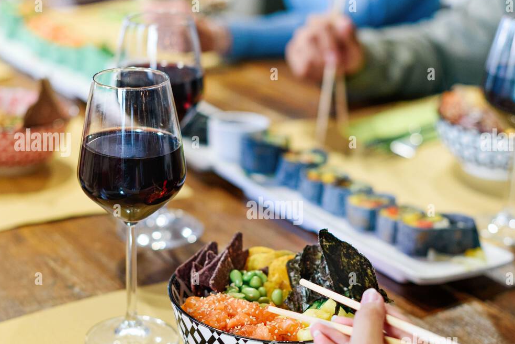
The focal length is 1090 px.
Input: Estimate, in the real 3D scene, the distance from the white rectangular plate @ (354, 236) to the wine glass @ (131, 189). Roughly is fine. Reply in plain English.
Output: I get 12in.
